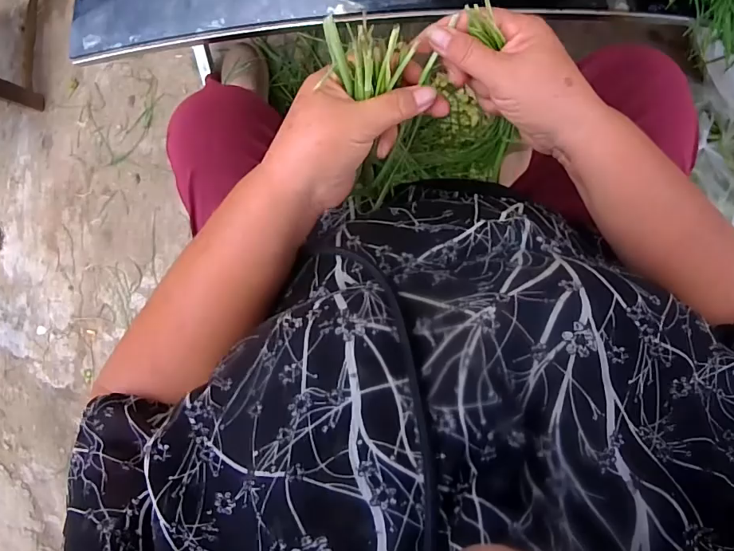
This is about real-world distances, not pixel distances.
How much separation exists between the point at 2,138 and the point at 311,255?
124.5 centimetres

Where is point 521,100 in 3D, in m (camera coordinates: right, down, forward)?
(0.091, -0.100, 0.264)

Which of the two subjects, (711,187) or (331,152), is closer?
(331,152)

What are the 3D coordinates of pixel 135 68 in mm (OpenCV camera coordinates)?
(-534, -451, 955)

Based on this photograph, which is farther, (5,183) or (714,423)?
(5,183)

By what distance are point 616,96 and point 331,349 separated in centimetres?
38.1

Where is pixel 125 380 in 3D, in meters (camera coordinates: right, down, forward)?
(-0.162, 0.077, 0.301)

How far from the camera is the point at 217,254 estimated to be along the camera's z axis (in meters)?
0.295

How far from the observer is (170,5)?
1.588ft

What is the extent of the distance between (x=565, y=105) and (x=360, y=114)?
0.125 metres

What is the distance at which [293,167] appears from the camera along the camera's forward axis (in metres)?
0.292

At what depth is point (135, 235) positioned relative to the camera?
1045mm

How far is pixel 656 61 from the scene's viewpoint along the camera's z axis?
397mm

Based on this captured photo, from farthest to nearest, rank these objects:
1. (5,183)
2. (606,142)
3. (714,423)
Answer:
1. (5,183)
2. (606,142)
3. (714,423)

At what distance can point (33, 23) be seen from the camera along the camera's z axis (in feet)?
3.183

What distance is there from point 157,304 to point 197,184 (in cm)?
20.3

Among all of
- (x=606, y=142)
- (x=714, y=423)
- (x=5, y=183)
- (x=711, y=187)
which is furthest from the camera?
(x=5, y=183)

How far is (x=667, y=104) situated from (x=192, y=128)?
0.487 meters

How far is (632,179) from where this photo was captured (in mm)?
260

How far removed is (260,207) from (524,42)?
0.192 meters

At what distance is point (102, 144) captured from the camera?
1025mm

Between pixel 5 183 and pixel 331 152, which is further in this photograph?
pixel 5 183

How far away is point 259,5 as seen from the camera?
472 mm
